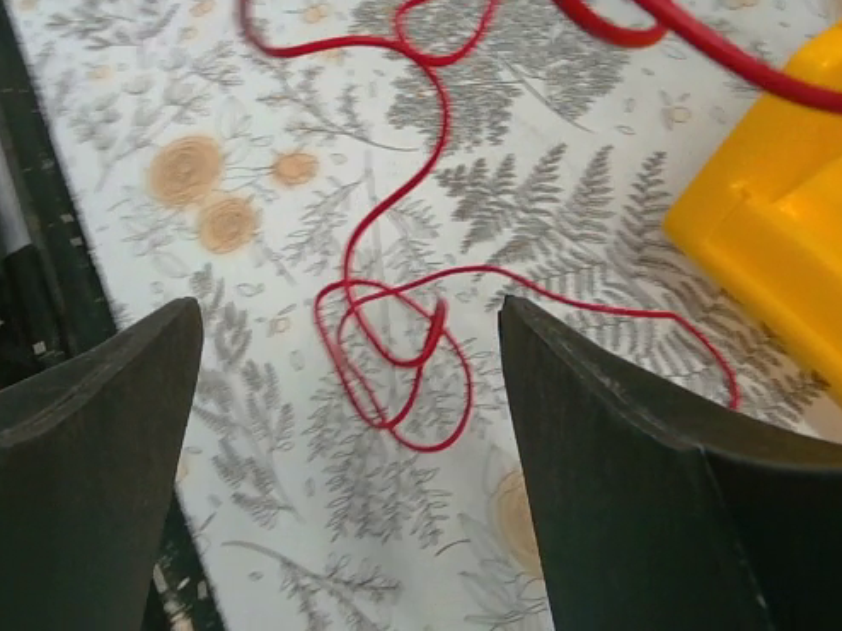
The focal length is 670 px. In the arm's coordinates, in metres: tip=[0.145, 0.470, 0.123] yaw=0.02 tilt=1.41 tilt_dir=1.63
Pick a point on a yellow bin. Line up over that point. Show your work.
Yellow bin: at (834, 220)
Spot straight below the gripper: (427, 426)
Offset right in the picture ≈ 0.145 m
Offset up in the picture ≈ 0.059 m
Picture right, in the arm's axes = (cos(yaw), sin(yaw)) = (cos(0.02), sin(0.02)) = (1.000, 0.020)
Picture up, in the arm's axes = (-sin(yaw), cos(yaw)) = (-0.020, 1.000)
Move = offset right × picture right + offset up × picture up = 0.145 × (1.000, 0.020) + 0.059 × (-0.020, 1.000) = (0.144, 0.062) m
Goal = tip + move = (0.145, 0.470) + (0.144, 0.062) = (0.289, 0.532) m
Length of the move = √(0.144² + 0.062²) = 0.157 m
Lined up before moving (within 0.02 m)? 0.157 ≥ 0.02, so no
